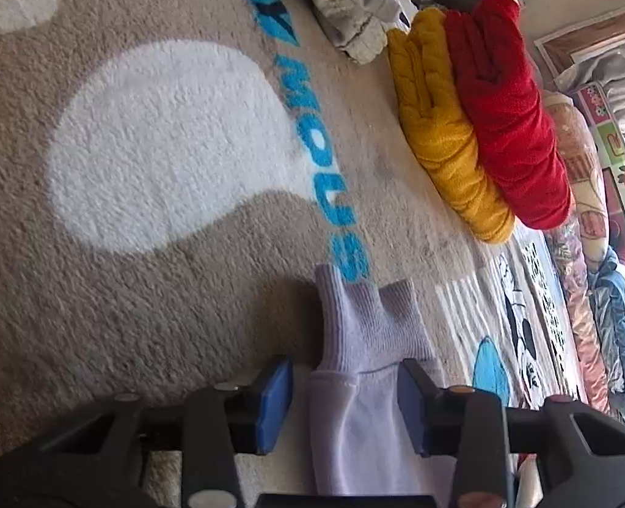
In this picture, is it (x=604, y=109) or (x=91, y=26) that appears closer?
(x=91, y=26)

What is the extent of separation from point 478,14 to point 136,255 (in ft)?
1.312

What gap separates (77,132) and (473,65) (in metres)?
0.332

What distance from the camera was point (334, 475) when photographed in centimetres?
14.4

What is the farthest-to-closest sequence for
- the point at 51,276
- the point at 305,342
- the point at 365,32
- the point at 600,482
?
1. the point at 365,32
2. the point at 305,342
3. the point at 51,276
4. the point at 600,482

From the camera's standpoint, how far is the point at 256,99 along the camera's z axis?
197 millimetres

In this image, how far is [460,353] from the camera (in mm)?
305

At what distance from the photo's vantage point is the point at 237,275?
156 mm

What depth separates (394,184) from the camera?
0.294 m

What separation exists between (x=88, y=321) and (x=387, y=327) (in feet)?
0.420

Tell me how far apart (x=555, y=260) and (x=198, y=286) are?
1293 mm

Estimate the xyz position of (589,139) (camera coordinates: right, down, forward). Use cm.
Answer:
(93.7, -40.1, 131.1)

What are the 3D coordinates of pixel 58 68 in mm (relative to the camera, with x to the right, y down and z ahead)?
(-82, -59, 120)

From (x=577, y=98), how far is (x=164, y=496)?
1.878 m

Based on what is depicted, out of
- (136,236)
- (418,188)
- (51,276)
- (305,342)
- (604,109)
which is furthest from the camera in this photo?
(604,109)

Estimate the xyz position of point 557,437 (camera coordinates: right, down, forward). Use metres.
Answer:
(0.044, 0.033, 0.068)

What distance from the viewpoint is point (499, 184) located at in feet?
1.310

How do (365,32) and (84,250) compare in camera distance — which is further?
(365,32)

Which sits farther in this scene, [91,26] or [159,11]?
[159,11]

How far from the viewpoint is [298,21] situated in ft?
0.837

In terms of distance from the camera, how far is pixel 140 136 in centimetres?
14.0

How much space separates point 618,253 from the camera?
1417 mm

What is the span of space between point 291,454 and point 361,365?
0.049 meters
